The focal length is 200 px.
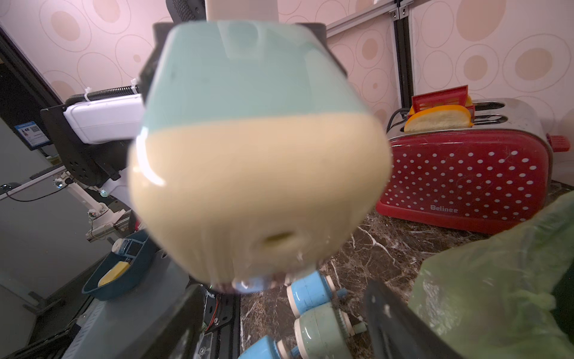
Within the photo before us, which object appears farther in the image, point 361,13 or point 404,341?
point 361,13

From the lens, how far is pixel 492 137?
1.014ft

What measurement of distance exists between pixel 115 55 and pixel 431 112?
772 mm

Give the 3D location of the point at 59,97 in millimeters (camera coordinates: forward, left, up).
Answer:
(555, 629, 209)

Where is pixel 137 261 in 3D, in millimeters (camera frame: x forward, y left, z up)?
(654, 485, -253)

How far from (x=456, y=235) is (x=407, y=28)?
0.600m

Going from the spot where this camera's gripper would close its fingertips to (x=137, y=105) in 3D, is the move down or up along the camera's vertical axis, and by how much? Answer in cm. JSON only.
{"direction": "up", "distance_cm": 13.8}

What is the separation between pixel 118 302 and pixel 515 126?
1007mm

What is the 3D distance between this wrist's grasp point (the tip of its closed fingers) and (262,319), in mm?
388

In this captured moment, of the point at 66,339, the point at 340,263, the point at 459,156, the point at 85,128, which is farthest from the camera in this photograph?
the point at 66,339

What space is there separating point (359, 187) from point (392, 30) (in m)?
0.836

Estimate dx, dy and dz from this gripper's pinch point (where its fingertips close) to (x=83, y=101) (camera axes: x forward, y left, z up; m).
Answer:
(0.193, 0.292, 0.153)

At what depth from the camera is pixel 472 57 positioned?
509 mm

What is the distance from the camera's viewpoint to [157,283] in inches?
24.25

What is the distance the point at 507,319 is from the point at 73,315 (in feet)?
3.400

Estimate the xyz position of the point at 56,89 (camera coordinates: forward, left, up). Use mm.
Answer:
(548, 630, 227)

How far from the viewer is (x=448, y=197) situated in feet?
1.252

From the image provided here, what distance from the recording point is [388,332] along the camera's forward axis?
0.255 feet

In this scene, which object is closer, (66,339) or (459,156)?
(459,156)

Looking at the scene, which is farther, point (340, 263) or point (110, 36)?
point (110, 36)

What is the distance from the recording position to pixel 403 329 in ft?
0.221

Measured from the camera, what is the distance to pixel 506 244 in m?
0.134

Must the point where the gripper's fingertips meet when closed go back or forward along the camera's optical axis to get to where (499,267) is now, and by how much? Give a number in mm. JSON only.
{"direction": "forward", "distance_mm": 30}

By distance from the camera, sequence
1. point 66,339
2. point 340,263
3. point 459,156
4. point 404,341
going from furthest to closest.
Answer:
point 66,339
point 340,263
point 459,156
point 404,341

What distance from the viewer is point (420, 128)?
0.382m

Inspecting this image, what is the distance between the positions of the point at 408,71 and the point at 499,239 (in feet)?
2.374

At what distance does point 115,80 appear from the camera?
0.565 meters
